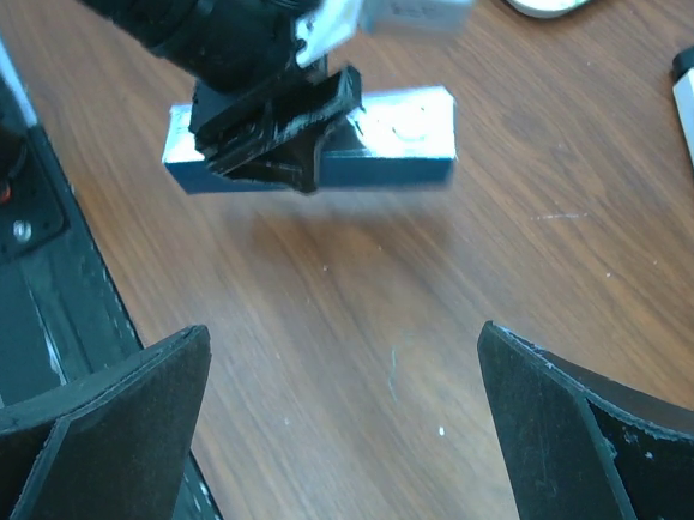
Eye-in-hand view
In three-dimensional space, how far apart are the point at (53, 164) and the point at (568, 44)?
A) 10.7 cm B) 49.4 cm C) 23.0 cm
B)
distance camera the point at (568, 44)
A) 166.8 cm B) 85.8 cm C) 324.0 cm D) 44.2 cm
D)
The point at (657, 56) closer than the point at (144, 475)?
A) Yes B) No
B)
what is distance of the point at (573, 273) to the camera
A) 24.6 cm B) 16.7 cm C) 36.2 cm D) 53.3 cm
C)
